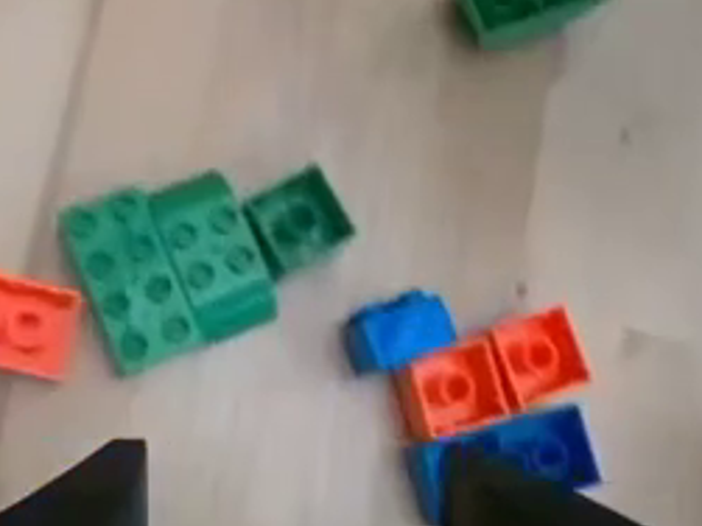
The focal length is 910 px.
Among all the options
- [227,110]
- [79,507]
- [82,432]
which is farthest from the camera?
[227,110]

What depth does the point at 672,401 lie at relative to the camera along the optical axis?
0.391m

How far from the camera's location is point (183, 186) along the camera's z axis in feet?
1.097

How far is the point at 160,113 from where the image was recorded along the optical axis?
13.89 inches

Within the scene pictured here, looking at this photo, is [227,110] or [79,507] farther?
[227,110]

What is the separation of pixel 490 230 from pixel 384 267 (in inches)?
1.92

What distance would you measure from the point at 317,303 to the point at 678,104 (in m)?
0.187

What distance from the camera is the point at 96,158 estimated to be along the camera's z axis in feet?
1.121

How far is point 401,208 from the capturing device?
0.375m

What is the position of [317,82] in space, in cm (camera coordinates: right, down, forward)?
(-1.5, -7.3, 37.5)

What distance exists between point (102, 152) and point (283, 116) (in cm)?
7.5

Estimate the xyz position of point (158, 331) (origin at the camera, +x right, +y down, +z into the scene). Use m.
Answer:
(-0.070, 0.024, 0.316)

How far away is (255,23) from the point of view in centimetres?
37.2

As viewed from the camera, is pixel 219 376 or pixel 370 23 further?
pixel 370 23

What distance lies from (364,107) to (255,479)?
0.157 m

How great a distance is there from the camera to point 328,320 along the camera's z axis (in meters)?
0.356

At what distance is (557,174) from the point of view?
398mm

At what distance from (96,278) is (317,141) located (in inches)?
4.31

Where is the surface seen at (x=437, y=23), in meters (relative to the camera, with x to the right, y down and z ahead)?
(0.034, -0.100, 0.396)

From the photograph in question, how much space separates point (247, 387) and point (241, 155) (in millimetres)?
92

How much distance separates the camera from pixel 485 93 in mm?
396

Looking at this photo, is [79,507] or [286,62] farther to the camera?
[286,62]

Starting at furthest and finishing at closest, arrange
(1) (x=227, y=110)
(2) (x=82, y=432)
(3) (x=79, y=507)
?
(1) (x=227, y=110) > (2) (x=82, y=432) > (3) (x=79, y=507)
